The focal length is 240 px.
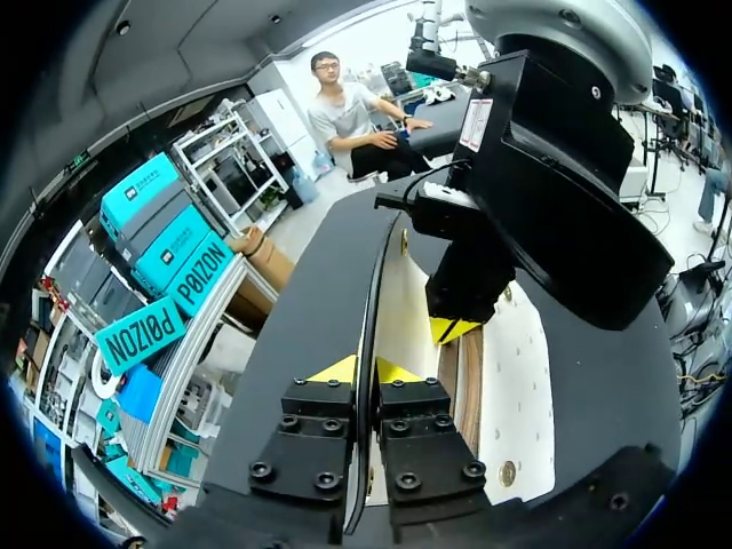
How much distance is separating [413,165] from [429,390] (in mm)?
1408

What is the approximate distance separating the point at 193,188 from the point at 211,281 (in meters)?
2.04

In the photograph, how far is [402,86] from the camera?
3400mm

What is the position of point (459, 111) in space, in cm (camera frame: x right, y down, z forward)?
(51.1, -87.8, 104.2)

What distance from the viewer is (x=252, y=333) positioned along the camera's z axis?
56.18 inches

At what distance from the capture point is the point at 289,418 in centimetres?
6.9

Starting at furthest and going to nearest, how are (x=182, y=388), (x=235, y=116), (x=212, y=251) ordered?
1. (x=235, y=116)
2. (x=212, y=251)
3. (x=182, y=388)

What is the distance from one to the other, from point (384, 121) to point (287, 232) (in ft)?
8.84

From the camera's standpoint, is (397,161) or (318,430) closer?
(318,430)

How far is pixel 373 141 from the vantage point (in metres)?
1.22

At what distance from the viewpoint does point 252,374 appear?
38.3cm

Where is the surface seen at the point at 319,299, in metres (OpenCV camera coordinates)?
(-0.087, 0.051, 0.451)

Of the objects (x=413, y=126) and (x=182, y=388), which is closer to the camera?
(x=182, y=388)

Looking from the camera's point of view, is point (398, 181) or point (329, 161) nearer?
point (398, 181)

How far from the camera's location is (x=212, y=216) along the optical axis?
2248 millimetres

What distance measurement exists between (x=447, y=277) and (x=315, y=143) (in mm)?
4921

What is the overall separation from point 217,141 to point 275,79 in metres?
2.38

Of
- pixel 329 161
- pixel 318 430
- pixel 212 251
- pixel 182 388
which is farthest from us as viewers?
pixel 329 161

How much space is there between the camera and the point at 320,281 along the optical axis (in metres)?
0.49

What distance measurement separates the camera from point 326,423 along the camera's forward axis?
6.7 centimetres

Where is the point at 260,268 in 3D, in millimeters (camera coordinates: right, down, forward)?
(-466, -16, 1000)

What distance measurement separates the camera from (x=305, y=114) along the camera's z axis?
13.352 ft

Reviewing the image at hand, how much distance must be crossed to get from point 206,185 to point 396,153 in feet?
7.90
